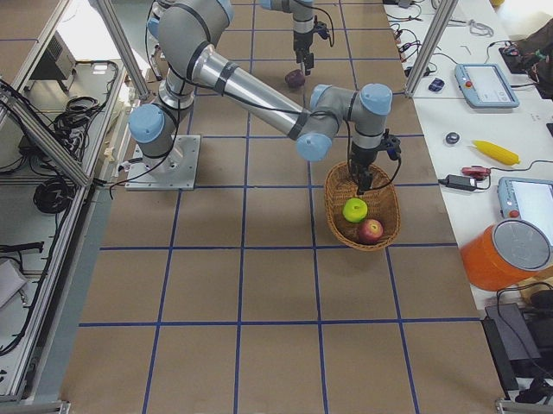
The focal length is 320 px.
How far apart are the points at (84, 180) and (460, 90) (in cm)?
214.4
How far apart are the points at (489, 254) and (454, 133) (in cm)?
66.7
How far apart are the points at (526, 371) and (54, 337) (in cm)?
205.2
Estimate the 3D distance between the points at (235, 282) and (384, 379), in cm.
50.1
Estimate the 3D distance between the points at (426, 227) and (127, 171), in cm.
110.7
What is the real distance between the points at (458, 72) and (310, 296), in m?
1.339
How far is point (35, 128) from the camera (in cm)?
156.1
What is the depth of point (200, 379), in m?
0.877
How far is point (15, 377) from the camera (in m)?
1.457
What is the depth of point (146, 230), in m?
1.096
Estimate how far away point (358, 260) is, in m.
1.042
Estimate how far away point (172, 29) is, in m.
0.686
